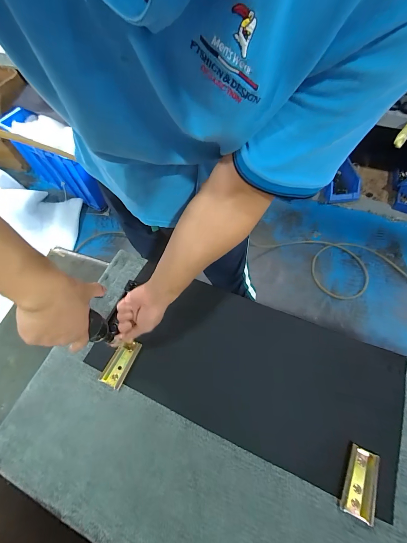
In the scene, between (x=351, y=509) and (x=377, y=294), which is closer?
(x=351, y=509)

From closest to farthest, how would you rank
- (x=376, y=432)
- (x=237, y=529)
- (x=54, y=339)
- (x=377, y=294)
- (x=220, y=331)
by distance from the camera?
1. (x=54, y=339)
2. (x=237, y=529)
3. (x=376, y=432)
4. (x=220, y=331)
5. (x=377, y=294)

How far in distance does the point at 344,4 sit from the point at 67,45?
189 millimetres

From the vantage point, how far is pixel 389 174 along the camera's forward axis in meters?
1.396

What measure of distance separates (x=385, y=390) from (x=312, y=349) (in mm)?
199

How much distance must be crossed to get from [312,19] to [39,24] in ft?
0.600

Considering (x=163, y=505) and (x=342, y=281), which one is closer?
(x=163, y=505)

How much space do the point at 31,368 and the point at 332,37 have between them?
0.817 metres

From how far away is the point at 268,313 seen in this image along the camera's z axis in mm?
832

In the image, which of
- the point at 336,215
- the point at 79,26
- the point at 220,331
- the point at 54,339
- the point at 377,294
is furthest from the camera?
the point at 336,215

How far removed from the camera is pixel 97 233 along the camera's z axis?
56.89 inches

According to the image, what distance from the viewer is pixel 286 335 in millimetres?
757

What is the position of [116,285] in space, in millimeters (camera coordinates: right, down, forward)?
(-204, 32, 606)

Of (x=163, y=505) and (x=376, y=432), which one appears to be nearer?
(x=163, y=505)

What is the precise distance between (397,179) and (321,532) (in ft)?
5.017

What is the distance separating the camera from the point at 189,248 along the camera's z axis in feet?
1.267

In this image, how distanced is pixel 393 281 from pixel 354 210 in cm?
41.8

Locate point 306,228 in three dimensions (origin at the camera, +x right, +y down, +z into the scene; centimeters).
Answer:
(53.8, -22.7, 134.4)

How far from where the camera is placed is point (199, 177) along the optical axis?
1.310 feet

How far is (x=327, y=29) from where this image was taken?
14.5cm

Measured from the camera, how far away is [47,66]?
0.207m

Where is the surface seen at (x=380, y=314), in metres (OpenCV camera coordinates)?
(0.761, 0.184, 1.103)

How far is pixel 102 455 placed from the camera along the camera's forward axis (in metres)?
0.438
